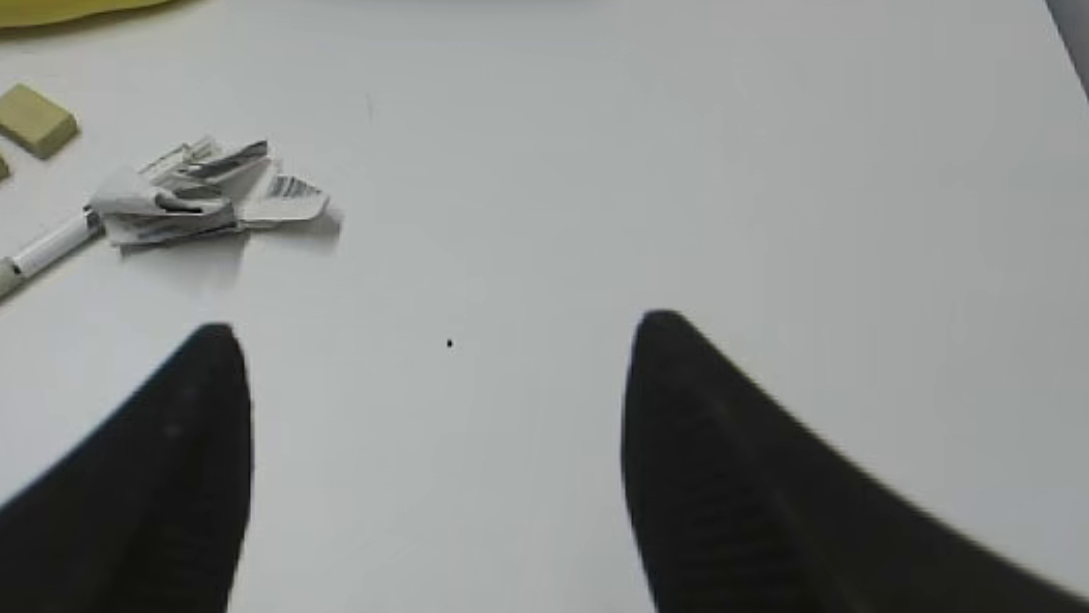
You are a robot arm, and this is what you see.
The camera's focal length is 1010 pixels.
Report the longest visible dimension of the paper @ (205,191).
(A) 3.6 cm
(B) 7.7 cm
(B) 7.7 cm
